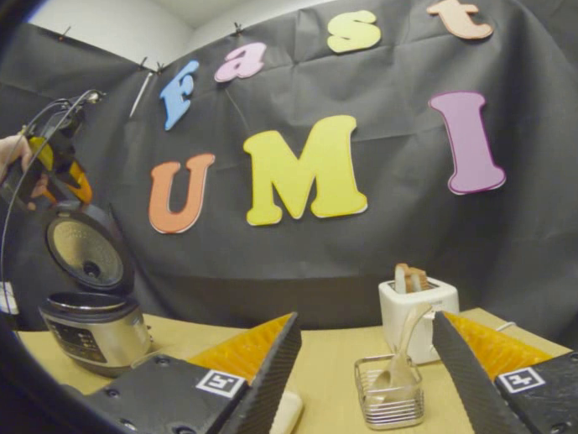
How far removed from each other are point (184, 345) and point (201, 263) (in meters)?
0.310

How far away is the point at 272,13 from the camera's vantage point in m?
1.106

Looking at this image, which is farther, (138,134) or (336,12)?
(138,134)

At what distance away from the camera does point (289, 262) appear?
0.729 meters

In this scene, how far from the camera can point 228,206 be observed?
0.842 m

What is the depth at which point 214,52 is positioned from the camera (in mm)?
1066

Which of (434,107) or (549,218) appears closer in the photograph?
(549,218)

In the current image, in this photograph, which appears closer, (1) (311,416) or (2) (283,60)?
(1) (311,416)

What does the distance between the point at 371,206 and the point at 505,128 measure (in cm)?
44.4

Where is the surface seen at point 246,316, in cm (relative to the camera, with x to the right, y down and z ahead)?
(-14.2, 33.1, 77.0)

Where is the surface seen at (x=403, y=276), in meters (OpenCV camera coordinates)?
(0.217, 0.133, 0.491)

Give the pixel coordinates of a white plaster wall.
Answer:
(104, 14)

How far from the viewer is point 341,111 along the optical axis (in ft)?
2.439

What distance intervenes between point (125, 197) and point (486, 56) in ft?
4.882

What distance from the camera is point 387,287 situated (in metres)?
0.532

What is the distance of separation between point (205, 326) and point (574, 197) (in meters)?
1.166

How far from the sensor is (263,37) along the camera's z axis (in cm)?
96.0

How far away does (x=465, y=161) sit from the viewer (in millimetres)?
564
